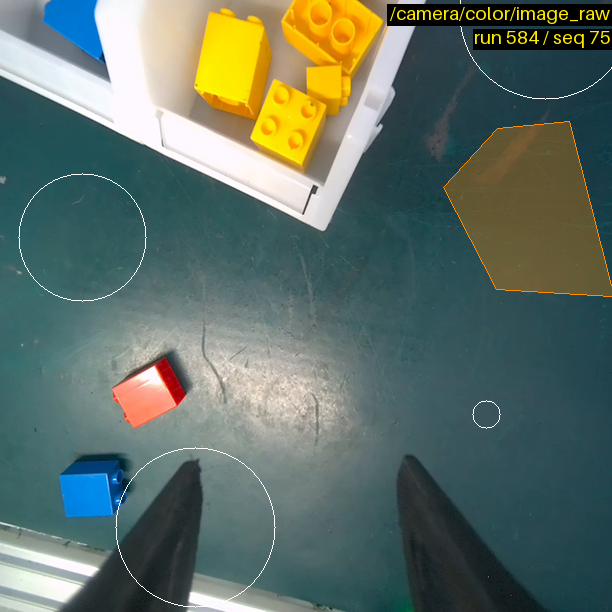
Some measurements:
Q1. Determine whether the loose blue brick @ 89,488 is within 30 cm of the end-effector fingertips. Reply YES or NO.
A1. YES

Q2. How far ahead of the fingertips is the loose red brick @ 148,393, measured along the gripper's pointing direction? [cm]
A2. approximately 12.5 cm

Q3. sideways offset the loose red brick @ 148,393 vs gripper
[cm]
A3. left 10.0 cm

